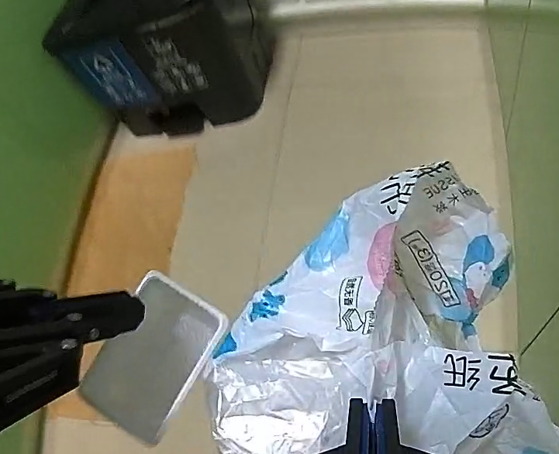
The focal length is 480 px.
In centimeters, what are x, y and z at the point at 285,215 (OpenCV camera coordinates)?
(1.2, -2.2, 91.8)

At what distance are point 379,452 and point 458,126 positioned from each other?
90.4cm

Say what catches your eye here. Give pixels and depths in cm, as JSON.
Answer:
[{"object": "tray", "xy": [155, 367], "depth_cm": 24.9}, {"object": "black trash bin", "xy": [167, 38], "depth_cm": 84.2}, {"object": "plastic bag", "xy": [391, 340], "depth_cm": 13.4}]

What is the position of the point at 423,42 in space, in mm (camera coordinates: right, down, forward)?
(318, -444, 1033)

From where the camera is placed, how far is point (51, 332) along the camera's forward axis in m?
0.187

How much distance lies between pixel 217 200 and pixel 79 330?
0.793 m

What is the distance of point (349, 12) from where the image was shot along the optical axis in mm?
1063

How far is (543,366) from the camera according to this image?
0.479m

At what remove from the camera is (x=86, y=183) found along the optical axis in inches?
43.01

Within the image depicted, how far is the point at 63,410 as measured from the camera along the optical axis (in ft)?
2.884

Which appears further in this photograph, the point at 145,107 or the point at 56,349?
the point at 145,107

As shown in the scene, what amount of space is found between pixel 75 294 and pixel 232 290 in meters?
0.395

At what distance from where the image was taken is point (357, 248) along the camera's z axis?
0.155m

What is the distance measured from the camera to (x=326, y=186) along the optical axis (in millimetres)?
920

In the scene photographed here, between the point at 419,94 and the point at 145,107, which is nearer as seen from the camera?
the point at 419,94

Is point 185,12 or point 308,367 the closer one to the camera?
point 308,367

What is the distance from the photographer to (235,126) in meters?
1.072

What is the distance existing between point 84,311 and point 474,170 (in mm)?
788
